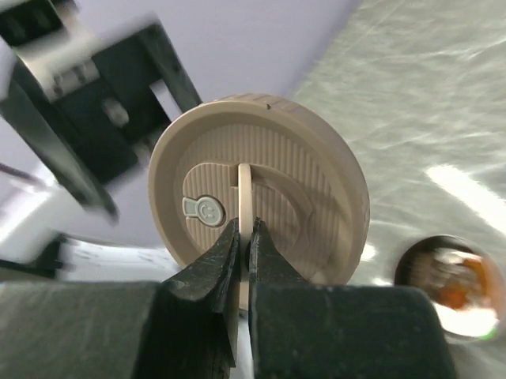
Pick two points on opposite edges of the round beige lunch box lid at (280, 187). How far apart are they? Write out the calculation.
True size: about 10.9 cm
Edges: (149, 171), (369, 198)
Apparent size = sqrt((369 - 149)^2 + (198 - 171)^2) = 222 px
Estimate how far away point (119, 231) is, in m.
0.862
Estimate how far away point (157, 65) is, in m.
0.249
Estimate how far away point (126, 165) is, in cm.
27.0
